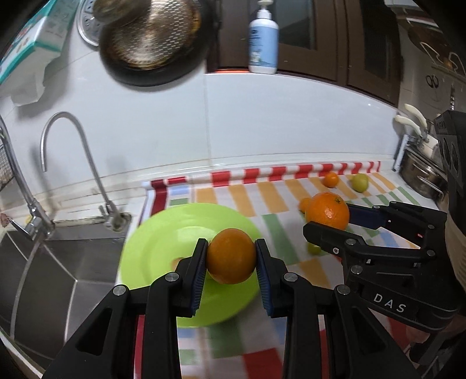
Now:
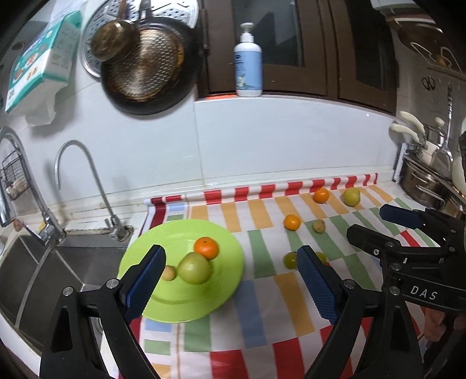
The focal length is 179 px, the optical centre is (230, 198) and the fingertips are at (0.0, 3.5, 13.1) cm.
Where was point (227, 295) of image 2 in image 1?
[254, 289]
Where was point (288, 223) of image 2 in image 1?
[303, 207]
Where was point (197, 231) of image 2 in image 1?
[208, 216]
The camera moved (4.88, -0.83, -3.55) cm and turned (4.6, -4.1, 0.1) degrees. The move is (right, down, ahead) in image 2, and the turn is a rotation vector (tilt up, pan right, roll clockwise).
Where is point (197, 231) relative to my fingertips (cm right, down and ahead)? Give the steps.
In image 1: (208, 216)
Lens distortion: small
With the camera's turn undone = (208, 216) rotated by (-4.6, 4.1, -0.1) degrees = (221, 231)
Shift in x = 221 − 197 = 24 px
Pixels from centre = 221 − 230 = -9 px
Depth = (focal length × move right − pixels from centre × move ahead) / shift = (179 × 4.88 − (-9) × (-3.55)) / 24 = (873.52 − 31.95) / 24 = 841.57 / 24 = 35.1 cm
Right of the camera ≈ -6.7 cm
Down from the camera ≈ 6.6 cm
Offset = (right, down, depth) − fingertips = (-6.7, 6.6, 35.1) − (0.0, 3.5, 13.1) = (-6.7, 3.1, 22.0) cm
Is that point where the fingertips would close? no
